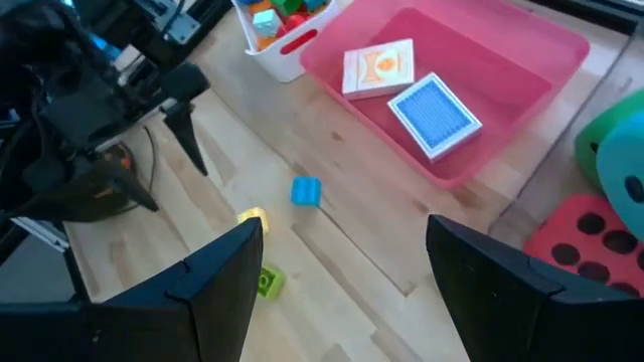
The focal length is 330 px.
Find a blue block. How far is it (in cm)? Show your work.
Location: (307, 185)
Edges: (305, 205), (307, 176)
Span in the image = √((307 - 305)² + (205 - 176)²) = 29 px
Real span ≈ 3.6 cm
Depth = focal length · real span / span in the image = 330 · 3.6 / 29 = 41.0 cm
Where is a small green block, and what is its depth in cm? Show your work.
Location: (272, 277)
Edges: (267, 299), (274, 268)
Span in the image = √((274 - 267)² + (299 - 268)²) = 32 px
Real span ≈ 3.6 cm
Depth = focal length · real span / span in the image = 330 · 3.6 / 32 = 37.1 cm
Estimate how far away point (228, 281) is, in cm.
7.6
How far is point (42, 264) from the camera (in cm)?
58.6
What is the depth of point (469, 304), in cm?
8.2
